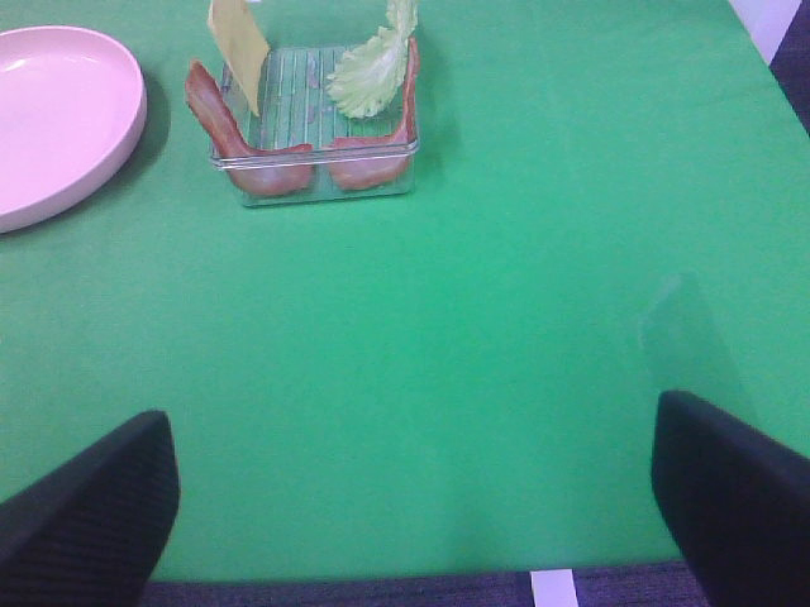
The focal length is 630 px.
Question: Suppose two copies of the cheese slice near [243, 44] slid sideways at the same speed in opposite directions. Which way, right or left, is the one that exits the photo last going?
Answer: right

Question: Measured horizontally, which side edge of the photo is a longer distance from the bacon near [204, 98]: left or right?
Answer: right

